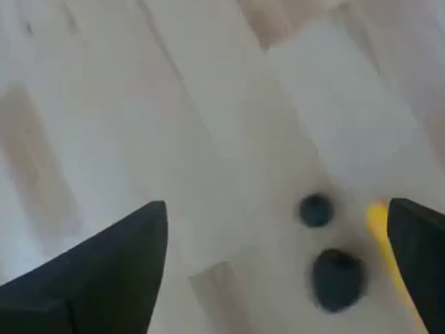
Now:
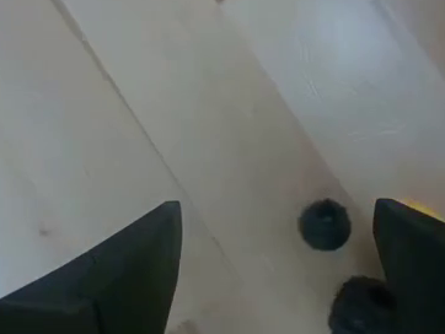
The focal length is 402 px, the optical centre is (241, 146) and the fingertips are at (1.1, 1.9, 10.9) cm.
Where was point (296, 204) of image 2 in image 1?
[296, 194]
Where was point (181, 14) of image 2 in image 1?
[239, 55]
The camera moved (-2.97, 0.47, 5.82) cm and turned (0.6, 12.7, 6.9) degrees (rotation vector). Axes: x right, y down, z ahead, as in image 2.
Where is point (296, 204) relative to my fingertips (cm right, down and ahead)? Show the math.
In image 1: (296, 194)
Lens distortion: small
With the camera's turn undone = (296, 194) rotated by (-0.6, -12.7, -6.9) degrees = (212, 196)
Parallax in x = 212 - 296 = -84 px
Pixels from centre = 212 - 241 = -29 px
Depth = (focal length * move right - pixels from centre * move ahead) / parallax = (402 * (-2.97) - (-29) * 5.82) / (-84) = (-1193.94 - (-168.78)) / (-84) = -1025.16 / (-84) = 12.2 cm
Right of the camera = (x - centre x) * depth / focal length = (296 - 241) * 12.2 / 402 = 1.7 cm
Down from the camera = (y - centre y) * depth / focal length = (204 - 146) * 12.2 / 402 = 1.8 cm
Offset = (right, down, depth) - fingertips = (1.7, 1.8, 12.2) - (1.1, 1.9, 10.9) = (0.6, -0.1, 1.3) cm
Between the fingers? maybe
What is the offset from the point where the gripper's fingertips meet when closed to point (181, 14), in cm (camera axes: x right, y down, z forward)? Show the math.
In image 1: (239, 55)
Lens distortion: small
With the camera's turn undone = (239, 55) rotated by (-0.6, -12.7, -6.9) degrees = (137, 63)
Parallax in y = 63 - 14 = 49 px
Pixels from centre = 63 - 146 = -83 px
Depth = (focal length * move down - pixels from centre * move ahead) / parallax = (402 * 0.47 - (-83) * 5.82) / 49 = (188.94 - (-483.06)) / 49 = 672 / 49 = 13.7 cm
Right of the camera = (x - centre x) * depth / focal length = (181 - 241) * 13.7 / 402 = -2.0 cm
Down from the camera = (y - centre y) * depth / focal length = (14 - 146) * 13.7 / 402 = -4.5 cm
Offset = (right, down, depth) - fingertips = (-2.0, -4.5, 13.7) - (1.1, 1.9, 10.9) = (-3.1, -6.4, 2.8) cm
Between the fingers? no
